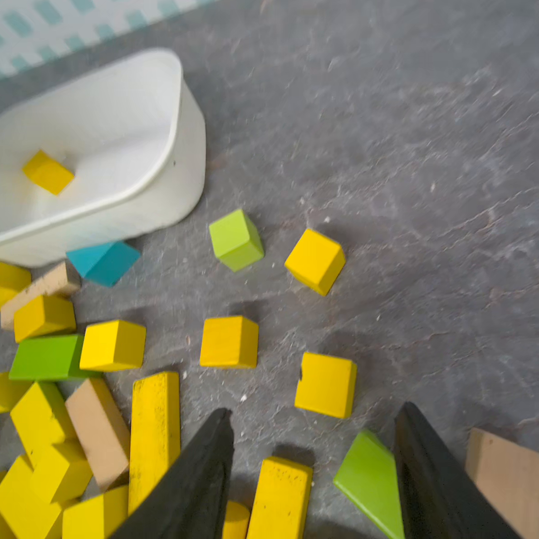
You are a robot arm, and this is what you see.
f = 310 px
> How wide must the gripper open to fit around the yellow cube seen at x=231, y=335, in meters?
Around 0.038 m, I'd say.
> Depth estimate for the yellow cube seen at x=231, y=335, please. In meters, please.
Depth: 0.209 m.
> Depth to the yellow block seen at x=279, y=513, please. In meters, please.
0.176 m, roughly.
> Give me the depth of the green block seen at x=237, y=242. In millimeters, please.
The camera is 234 mm from the green block seen at x=237, y=242.
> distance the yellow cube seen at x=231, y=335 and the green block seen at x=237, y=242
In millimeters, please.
Best guess: 66 mm.
